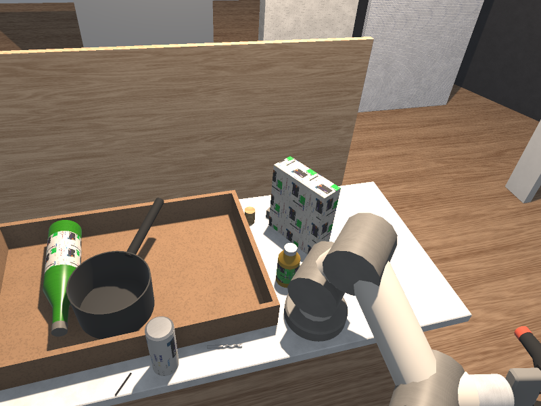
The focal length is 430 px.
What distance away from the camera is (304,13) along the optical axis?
2.69m

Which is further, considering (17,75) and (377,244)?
(17,75)

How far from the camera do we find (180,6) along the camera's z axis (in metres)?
2.48

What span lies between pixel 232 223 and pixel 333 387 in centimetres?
75.4

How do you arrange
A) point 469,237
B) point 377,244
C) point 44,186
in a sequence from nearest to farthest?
point 377,244 < point 44,186 < point 469,237

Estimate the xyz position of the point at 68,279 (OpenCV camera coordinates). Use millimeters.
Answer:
(-425, 162, 904)

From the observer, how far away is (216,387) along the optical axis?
1498mm

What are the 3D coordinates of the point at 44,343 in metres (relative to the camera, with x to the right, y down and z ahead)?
(-0.469, 0.292, 0.894)

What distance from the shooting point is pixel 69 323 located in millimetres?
934

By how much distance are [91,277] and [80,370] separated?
208mm

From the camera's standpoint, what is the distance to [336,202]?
104.7cm

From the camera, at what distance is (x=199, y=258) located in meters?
1.10

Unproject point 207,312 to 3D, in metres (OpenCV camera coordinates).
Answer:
(-0.142, 0.250, 0.976)

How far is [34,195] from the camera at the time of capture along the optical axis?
4.369ft

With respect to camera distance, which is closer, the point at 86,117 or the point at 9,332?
the point at 9,332

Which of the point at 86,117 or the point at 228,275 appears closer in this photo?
the point at 228,275

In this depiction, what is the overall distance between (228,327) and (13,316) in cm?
47.1

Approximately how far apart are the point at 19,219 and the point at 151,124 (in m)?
0.54

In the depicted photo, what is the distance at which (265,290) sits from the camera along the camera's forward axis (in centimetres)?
97.7

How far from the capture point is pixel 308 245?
3.656ft

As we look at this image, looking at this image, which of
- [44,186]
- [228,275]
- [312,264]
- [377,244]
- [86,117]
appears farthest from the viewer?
[44,186]

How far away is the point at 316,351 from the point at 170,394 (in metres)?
0.77

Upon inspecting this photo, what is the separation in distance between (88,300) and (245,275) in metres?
0.36
